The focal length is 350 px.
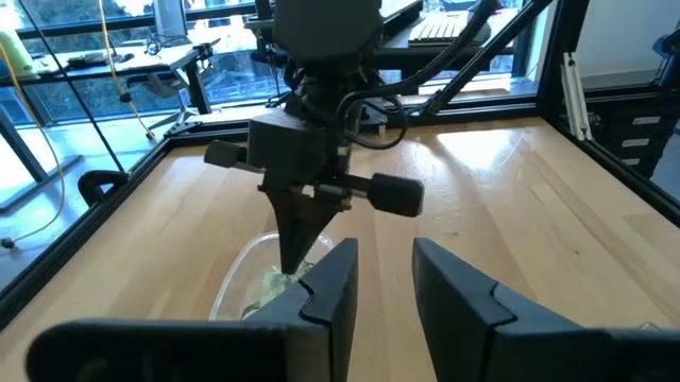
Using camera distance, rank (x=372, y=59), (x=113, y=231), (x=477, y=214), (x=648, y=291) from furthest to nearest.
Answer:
(x=113, y=231) → (x=477, y=214) → (x=648, y=291) → (x=372, y=59)

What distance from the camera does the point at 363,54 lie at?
0.737 ft

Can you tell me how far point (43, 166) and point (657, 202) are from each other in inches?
147.32

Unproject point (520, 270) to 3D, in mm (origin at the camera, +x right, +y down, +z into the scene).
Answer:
(181, 77, 349)

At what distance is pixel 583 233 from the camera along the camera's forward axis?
0.384 meters

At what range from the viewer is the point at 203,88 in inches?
92.98

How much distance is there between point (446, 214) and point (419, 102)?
13.66 inches

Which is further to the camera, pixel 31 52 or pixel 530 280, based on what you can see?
pixel 31 52

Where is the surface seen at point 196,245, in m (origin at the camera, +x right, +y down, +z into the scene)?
(-0.184, 0.064, 0.429)

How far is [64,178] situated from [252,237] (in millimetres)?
3085

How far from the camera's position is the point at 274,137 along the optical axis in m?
0.232

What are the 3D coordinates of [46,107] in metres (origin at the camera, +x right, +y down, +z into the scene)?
(-2.820, -0.829, 3.230)

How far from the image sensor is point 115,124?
331.3 centimetres

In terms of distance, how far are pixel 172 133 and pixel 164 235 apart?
1.102ft

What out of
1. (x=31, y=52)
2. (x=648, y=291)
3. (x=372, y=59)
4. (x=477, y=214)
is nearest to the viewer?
(x=372, y=59)

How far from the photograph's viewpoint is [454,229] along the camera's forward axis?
41.0 cm

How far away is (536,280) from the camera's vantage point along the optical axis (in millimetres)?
335

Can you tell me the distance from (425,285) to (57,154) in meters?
3.871

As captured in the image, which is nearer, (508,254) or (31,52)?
(508,254)

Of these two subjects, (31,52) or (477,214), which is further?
(31,52)

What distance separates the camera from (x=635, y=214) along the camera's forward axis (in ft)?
1.324

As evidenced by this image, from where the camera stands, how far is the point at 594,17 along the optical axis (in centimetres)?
184.6

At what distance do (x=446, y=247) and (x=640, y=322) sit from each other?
17.4cm
